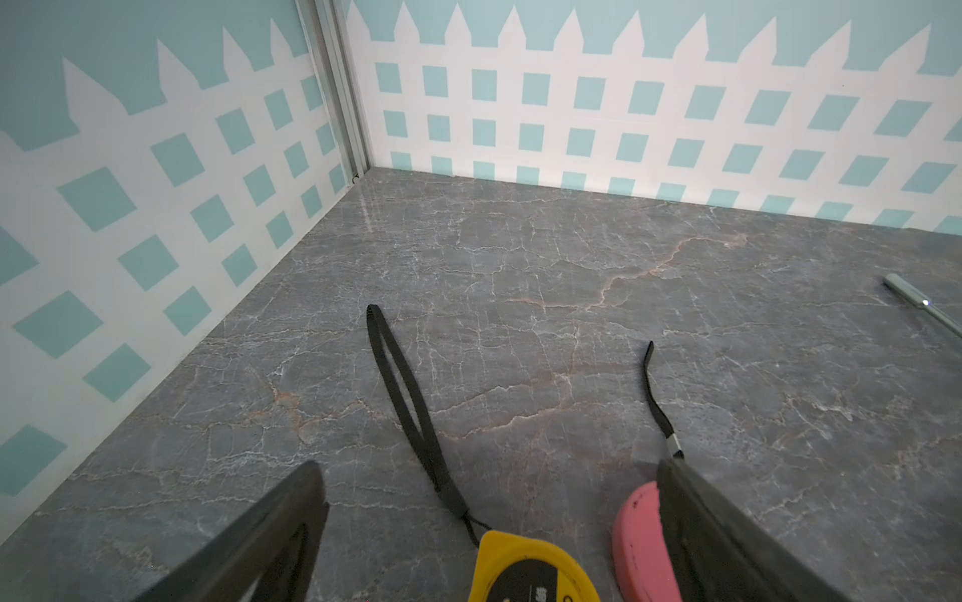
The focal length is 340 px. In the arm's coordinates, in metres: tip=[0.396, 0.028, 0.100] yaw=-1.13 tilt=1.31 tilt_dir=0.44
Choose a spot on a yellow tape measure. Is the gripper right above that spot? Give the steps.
Yellow tape measure: at (526, 569)
Spot straight below the gripper: (485, 551)
Error right in the picture ~ 0.017 m
Error up in the picture ~ -0.007 m
Picture right, in the arm's axes = (cos(yaw), sin(yaw)) = (cos(-1.13), sin(-1.13)) = (0.427, -0.904)
Picture up, in the arm's axes = (-sin(yaw), cos(yaw)) = (0.904, 0.427)
Move = error right * picture right + error up * picture up = 0.017 * (0.427, -0.904) + (-0.007) * (0.904, 0.427) = (0.001, -0.018) m
New position = tip + move = (0.396, 0.028) + (0.001, -0.018) = (0.397, 0.010) m
Length of the move = sqrt(0.001**2 + (-0.018)**2) = 0.018 m
Lined up (within 0.02 m)? 0.018 < 0.02, so yes
